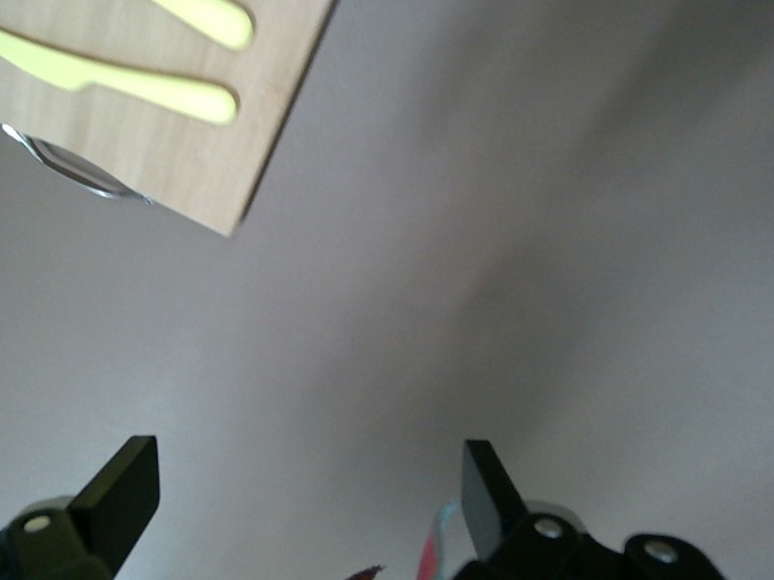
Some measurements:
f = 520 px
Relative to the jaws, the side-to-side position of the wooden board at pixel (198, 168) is 9 cm left.
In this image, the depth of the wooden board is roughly 34 cm.
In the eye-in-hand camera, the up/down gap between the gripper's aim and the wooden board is 10 cm up.
